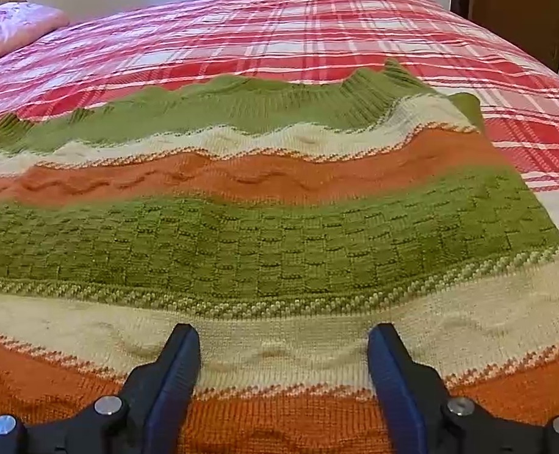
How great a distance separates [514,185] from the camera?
14.1cm

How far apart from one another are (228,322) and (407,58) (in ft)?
1.191

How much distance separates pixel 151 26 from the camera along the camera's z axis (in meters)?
0.721

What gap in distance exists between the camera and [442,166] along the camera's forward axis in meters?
0.160

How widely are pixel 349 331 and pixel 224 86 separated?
0.248 meters

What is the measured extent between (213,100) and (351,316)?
21.8 centimetres

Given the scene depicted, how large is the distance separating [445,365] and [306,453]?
4.9cm

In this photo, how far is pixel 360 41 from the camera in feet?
1.424

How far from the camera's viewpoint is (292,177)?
175mm

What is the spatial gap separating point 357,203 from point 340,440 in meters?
0.097

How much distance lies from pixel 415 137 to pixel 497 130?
0.342 feet

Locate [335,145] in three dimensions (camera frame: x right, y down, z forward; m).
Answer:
(0.030, -0.043, 0.195)

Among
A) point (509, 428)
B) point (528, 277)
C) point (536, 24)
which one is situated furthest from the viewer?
point (536, 24)

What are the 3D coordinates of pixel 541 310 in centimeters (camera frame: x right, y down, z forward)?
(8.9, 2.8, 10.3)

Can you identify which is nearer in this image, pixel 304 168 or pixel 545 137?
pixel 304 168

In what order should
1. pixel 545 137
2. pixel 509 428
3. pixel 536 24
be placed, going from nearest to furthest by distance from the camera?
pixel 509 428
pixel 545 137
pixel 536 24

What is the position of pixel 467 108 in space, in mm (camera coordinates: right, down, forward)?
(122, -78, 216)

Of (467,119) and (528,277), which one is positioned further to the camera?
(467,119)

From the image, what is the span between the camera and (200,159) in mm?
183

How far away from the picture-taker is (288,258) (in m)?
0.142

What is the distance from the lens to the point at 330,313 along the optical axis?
12.6cm

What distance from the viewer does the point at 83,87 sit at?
38.2 centimetres

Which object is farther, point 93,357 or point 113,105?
point 113,105
